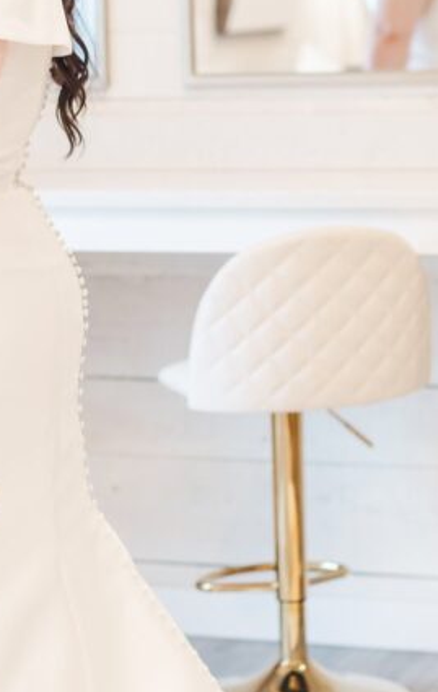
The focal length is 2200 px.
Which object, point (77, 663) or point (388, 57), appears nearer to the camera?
point (77, 663)

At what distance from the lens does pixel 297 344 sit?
379 centimetres

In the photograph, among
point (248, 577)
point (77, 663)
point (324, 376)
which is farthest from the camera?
point (248, 577)

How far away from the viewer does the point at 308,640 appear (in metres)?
4.55

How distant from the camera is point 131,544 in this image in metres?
4.71

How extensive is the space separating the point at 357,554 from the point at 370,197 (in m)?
0.93

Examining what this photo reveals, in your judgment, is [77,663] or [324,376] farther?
[324,376]

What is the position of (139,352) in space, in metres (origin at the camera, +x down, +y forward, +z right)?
(0.01, 4.64, -0.17)

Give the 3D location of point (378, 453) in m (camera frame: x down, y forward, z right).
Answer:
(0.22, 4.50, 0.33)

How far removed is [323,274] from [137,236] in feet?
1.56

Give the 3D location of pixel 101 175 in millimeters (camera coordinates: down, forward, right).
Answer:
(-350, 4491, -240)

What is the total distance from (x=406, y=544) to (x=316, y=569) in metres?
0.35

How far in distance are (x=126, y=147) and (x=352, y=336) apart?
93 centimetres

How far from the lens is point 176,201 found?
4.03m

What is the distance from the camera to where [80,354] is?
9.21 ft

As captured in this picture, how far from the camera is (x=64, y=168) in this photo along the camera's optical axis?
4535 millimetres

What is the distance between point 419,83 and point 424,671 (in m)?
1.15

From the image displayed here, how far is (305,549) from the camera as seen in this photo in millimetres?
4285

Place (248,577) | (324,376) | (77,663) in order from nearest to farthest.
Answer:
(77,663), (324,376), (248,577)

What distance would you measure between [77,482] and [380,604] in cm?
185

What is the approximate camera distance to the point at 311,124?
4.39 metres

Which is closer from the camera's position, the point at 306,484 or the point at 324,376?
the point at 324,376

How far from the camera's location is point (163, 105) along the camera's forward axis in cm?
451
